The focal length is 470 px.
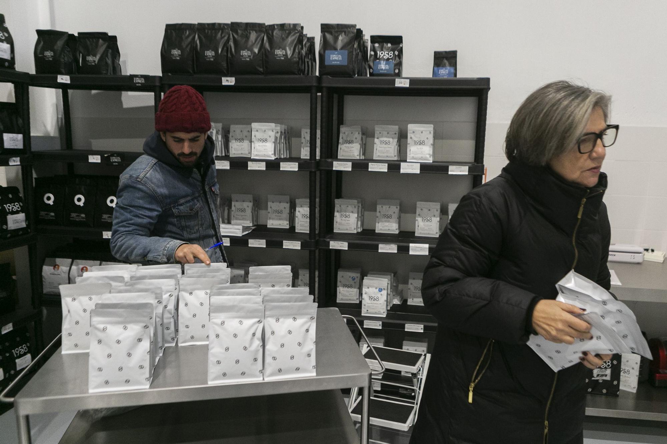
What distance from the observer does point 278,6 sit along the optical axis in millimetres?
3516

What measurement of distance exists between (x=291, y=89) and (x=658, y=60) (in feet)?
8.25

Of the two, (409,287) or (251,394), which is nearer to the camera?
(251,394)

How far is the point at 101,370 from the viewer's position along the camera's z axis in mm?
1170

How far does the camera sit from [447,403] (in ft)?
4.46

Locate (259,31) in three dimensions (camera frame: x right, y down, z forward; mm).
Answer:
(-480, -1237, 3053)

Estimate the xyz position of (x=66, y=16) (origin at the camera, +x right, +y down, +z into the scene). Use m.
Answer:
(-2.09, -1.62, 3.70)

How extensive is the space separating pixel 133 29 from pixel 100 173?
3.88ft

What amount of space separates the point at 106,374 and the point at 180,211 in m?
0.96

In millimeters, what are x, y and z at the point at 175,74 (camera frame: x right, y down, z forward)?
(-1061, -992, 3160)

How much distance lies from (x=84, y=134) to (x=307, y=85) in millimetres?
2065

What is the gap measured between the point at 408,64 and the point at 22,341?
11.0ft

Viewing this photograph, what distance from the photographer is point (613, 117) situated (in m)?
3.25

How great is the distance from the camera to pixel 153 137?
6.52 feet

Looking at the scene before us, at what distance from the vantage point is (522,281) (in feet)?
4.13

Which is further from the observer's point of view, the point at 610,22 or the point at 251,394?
the point at 610,22

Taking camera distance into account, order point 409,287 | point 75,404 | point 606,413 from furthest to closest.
point 409,287 > point 606,413 > point 75,404

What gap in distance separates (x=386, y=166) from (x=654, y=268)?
6.08 ft

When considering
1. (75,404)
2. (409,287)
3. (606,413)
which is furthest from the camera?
(409,287)

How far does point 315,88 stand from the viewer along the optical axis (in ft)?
9.98

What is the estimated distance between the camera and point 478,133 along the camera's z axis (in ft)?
10.3

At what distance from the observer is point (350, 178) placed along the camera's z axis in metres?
3.62
